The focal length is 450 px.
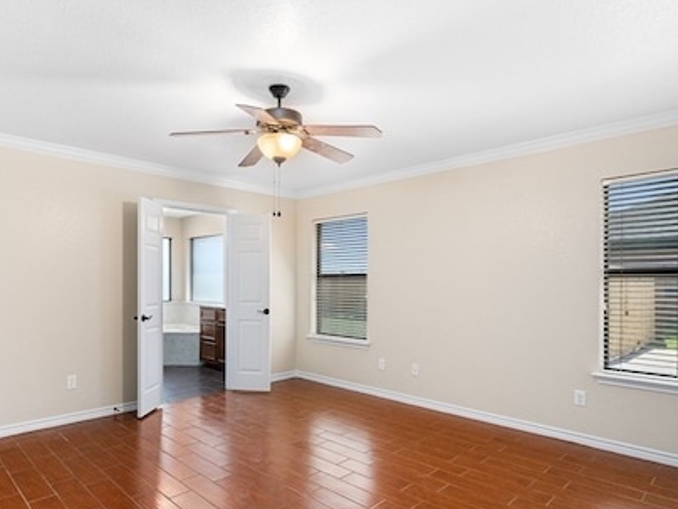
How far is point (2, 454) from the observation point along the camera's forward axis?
3075 mm

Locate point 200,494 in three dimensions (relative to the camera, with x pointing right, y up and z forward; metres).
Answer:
(-0.87, -1.50, 2.64)

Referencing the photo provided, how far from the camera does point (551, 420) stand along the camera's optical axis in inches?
159

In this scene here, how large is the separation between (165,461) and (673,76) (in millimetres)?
4168

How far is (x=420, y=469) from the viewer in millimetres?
3224

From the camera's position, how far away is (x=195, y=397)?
16.3ft

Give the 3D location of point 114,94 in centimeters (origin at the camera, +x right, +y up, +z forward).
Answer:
(-151, 107, 294)

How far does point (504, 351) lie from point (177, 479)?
10.0ft

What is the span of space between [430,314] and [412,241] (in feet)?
2.71

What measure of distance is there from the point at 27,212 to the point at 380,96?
10.3 ft

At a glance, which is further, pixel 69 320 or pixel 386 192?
pixel 386 192

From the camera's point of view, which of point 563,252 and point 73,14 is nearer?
point 73,14

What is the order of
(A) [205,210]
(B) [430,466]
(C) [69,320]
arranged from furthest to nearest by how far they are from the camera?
(A) [205,210], (C) [69,320], (B) [430,466]

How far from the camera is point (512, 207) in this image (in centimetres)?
437

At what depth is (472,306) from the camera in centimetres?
456

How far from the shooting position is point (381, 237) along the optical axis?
17.5ft

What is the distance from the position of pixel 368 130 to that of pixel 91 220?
9.58 feet

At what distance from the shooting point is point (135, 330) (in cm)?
444

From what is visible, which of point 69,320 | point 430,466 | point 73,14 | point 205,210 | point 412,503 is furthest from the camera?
point 205,210

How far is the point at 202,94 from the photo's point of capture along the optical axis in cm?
298

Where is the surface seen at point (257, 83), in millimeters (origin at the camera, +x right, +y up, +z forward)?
(-523, 1062, 2848)

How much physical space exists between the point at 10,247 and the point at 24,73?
67.5 inches
